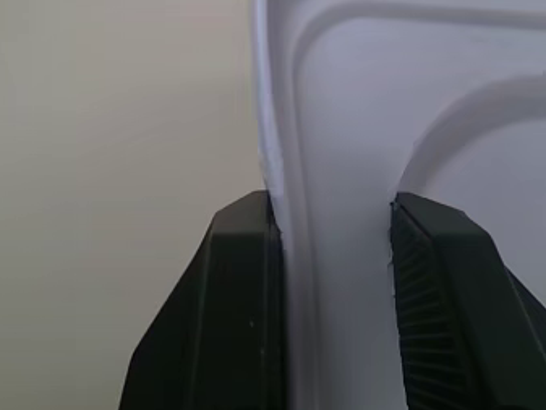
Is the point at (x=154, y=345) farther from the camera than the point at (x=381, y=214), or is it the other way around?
point at (x=381, y=214)
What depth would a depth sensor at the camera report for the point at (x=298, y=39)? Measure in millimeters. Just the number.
102
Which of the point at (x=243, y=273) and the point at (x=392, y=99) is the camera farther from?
point at (x=392, y=99)
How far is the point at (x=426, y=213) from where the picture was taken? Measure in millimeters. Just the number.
83
